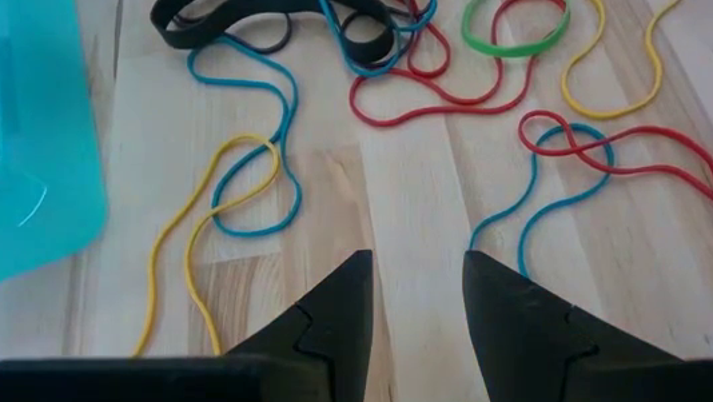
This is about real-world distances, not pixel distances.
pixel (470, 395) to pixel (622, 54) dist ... 18.4 cm
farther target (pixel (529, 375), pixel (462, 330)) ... pixel (462, 330)
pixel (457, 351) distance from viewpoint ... 17.6 cm
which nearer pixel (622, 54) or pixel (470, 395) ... pixel (470, 395)
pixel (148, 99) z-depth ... 23.9 cm
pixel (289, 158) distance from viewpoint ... 21.6 cm
